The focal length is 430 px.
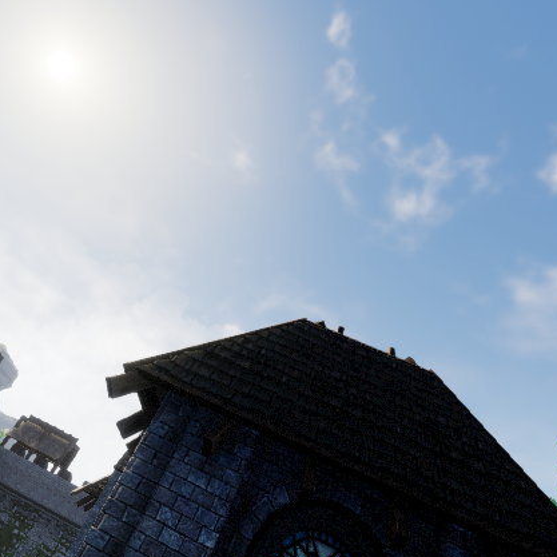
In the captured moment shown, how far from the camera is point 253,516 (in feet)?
19.4

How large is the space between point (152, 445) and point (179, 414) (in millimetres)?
560

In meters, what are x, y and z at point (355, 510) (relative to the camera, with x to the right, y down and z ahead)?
(1.06, 3.30, 6.16)

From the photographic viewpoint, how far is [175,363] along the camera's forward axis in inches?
262

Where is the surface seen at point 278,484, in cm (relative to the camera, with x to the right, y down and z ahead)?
(-3, 299, 622)

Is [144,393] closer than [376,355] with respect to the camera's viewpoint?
Yes

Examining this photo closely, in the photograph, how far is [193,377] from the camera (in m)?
6.51

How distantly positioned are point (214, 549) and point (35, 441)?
45734mm

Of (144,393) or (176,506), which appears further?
(144,393)

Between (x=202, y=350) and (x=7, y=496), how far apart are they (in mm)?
44652

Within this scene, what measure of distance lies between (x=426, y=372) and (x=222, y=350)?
4540mm

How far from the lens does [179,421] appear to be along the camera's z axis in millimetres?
6380

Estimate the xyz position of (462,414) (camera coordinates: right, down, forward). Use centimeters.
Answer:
(338, 258, 822)

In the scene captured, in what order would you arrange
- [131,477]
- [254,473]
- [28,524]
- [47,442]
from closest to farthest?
[131,477] < [254,473] < [28,524] < [47,442]

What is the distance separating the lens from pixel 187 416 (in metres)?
6.44

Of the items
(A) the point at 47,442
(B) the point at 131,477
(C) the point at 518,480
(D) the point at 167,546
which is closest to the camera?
(D) the point at 167,546

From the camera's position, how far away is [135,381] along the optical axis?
6173 millimetres

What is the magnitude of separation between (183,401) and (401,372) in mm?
4621

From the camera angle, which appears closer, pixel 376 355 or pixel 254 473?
pixel 254 473

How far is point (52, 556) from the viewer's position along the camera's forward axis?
3732 cm

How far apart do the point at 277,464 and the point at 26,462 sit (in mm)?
44914

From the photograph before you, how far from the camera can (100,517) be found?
555cm

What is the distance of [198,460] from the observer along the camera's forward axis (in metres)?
5.94
